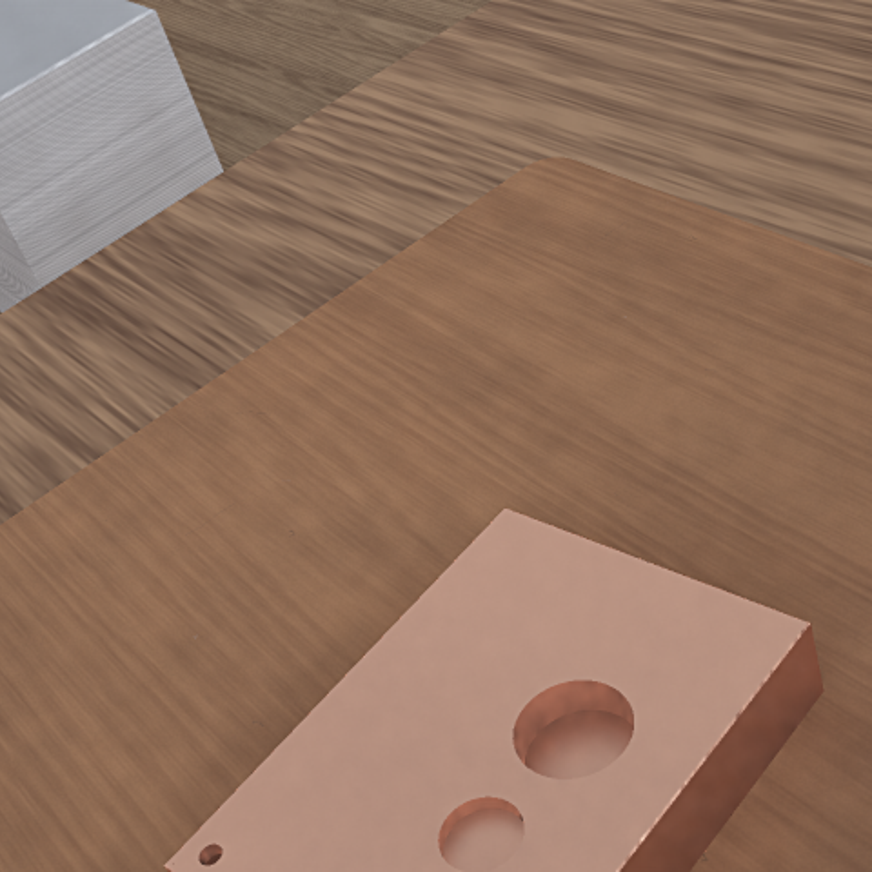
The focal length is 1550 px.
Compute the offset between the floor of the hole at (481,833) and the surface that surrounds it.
0.5 centimetres
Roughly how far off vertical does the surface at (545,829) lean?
90°
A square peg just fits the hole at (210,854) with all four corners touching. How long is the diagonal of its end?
0.6 centimetres
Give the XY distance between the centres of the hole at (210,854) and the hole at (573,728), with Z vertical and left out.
9.8 centimetres
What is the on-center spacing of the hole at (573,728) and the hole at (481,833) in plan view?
3.7 centimetres
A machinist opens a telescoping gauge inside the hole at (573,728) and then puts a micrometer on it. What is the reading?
3.1 centimetres
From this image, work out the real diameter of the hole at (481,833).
2.2 centimetres
